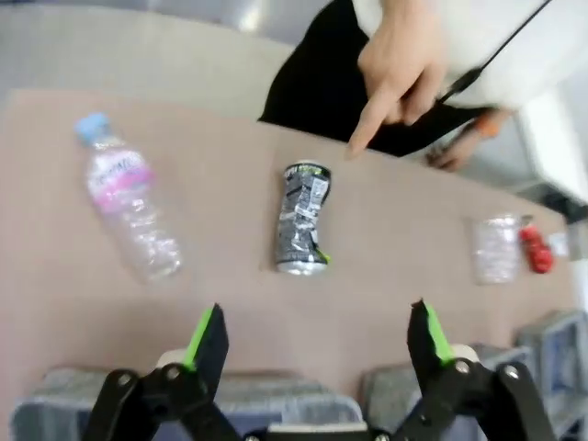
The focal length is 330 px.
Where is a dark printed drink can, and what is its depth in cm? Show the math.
Position in the image: (303, 219)
Endpoints: (301, 274), (304, 161)
Apparent size = sqrt((304 - 301)^2 + (274 - 161)^2) = 113 px
Actual size ≈ 11.4 cm
Distance from the camera = focal length * actual size / apparent size = 330 * 11.4 / 113 = 33.3 cm
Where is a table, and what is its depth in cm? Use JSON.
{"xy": [386, 248], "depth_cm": 41.4}
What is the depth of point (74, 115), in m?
0.29
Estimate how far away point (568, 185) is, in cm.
88.7
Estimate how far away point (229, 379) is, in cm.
28.8
